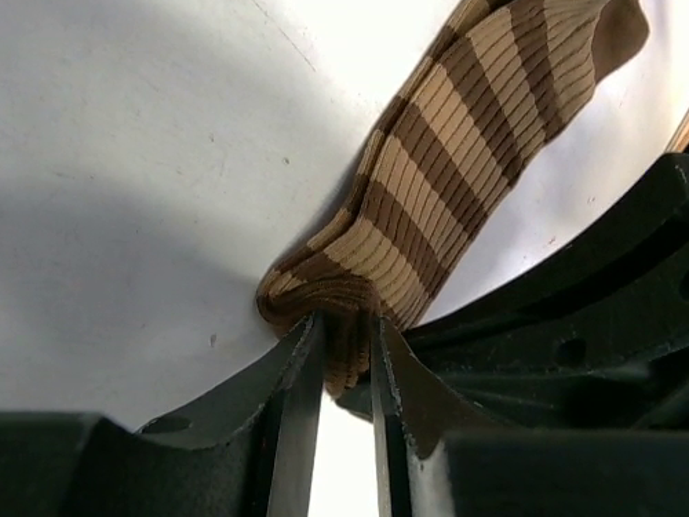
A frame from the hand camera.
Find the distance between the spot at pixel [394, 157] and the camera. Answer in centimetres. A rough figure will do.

15

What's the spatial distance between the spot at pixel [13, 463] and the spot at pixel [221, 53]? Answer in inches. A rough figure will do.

4

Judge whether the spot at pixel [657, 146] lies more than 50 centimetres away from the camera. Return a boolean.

False

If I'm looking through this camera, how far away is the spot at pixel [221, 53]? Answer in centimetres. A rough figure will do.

11

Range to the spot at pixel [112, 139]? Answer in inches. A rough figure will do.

4

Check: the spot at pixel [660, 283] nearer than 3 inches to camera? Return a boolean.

False

